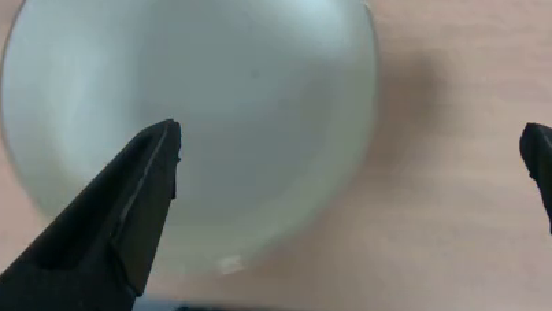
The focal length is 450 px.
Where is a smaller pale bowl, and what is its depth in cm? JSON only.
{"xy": [192, 80], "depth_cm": 20.1}
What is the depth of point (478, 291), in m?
0.186
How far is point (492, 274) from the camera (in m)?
0.186
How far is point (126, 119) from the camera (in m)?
0.199
